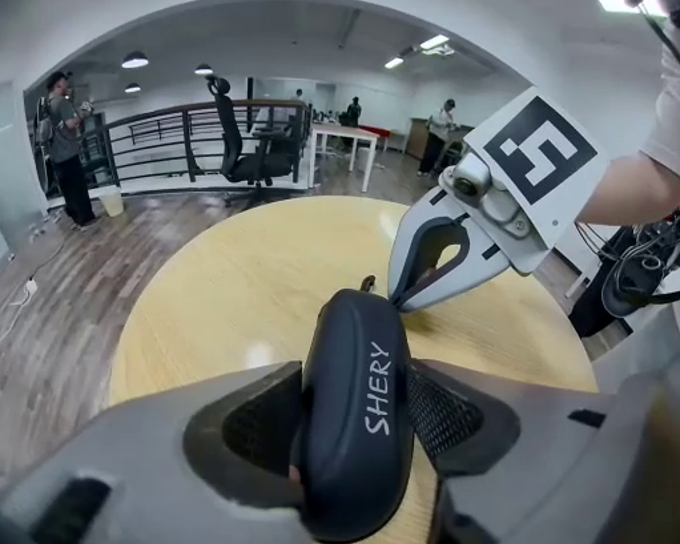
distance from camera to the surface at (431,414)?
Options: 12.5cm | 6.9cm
6.9cm

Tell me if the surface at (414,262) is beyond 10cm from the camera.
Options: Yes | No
Yes

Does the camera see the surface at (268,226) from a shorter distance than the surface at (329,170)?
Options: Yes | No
Yes

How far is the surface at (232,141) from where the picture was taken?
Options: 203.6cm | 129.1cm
129.1cm

